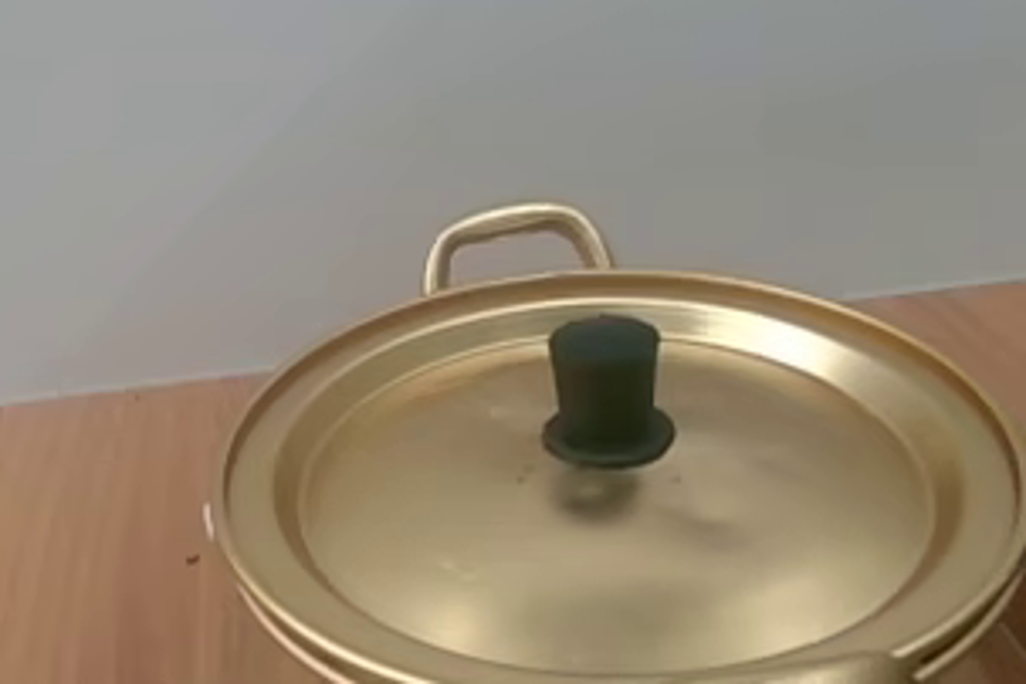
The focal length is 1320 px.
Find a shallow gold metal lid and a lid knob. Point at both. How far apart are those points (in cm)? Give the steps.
Shallow gold metal lid: at (838, 509), depth ≈ 26.4 cm
Lid knob: at (611, 424), depth ≈ 27.6 cm
Gap across the image ≈ 4.7 cm
Depth gap = 27.6 - 26.4 = 1.2 cm
Distance = √(gap across the image² + depth gap²) = √(4.7² + 1.2²) = 4.9 cm
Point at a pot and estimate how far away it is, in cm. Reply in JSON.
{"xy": [634, 560], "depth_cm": 25.4}
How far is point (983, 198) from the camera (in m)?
0.481
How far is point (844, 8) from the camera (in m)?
0.443
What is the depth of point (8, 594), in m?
0.396
